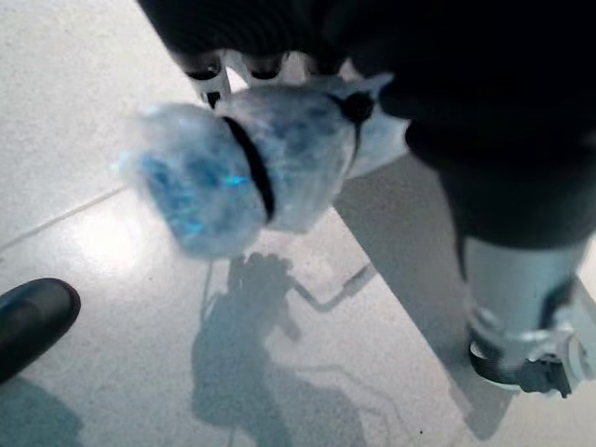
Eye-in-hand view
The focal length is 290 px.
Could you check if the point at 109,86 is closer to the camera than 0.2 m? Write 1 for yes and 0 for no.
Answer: 0
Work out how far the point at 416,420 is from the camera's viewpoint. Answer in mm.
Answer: 451 mm.
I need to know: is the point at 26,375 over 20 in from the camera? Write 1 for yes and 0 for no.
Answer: 0
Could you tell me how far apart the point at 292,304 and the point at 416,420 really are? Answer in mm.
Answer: 269 mm.
